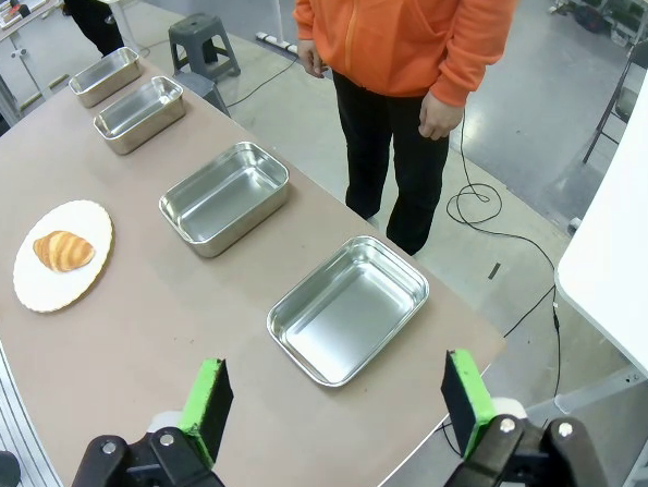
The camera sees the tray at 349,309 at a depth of 20.3 inches.
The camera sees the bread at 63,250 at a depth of 21.6 inches.
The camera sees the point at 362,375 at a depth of 18.4 inches.
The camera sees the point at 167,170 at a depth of 26.4 inches.
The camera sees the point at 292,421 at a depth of 17.3 inches.
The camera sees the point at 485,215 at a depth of 65.5 inches.
